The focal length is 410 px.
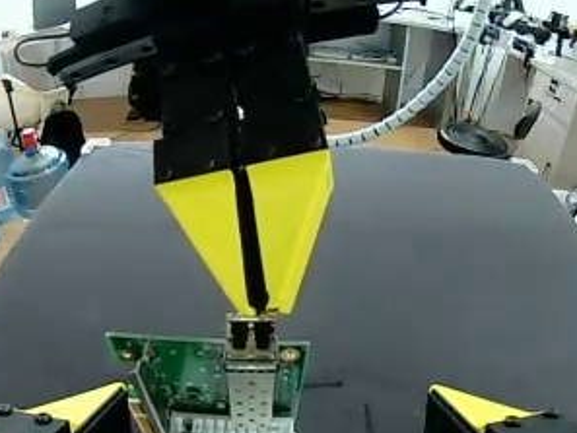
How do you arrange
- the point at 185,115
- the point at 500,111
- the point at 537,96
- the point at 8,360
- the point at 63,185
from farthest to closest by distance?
the point at 500,111
the point at 537,96
the point at 63,185
the point at 8,360
the point at 185,115

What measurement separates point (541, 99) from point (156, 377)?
207.2cm

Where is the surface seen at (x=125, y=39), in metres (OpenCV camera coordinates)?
(-0.056, -0.063, 0.126)

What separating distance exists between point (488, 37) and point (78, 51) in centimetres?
240.7

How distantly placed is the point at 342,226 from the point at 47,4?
2583 mm

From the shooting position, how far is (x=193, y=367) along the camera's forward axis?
131 millimetres

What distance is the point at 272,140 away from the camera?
0.111 m

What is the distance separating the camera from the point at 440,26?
211.8 centimetres

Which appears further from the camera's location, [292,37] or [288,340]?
[288,340]

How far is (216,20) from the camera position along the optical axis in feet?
0.388

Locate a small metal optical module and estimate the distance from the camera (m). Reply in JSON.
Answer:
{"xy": [253, 334], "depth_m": 0.121}

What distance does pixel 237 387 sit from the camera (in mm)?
129

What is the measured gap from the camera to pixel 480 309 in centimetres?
33.3

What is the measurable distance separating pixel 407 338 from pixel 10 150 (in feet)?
6.022

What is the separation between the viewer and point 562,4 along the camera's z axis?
2.228m

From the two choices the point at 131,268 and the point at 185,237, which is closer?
the point at 131,268

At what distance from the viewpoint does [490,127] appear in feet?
6.890

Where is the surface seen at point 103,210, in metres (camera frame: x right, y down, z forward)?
(-0.207, -0.009, 0.428)
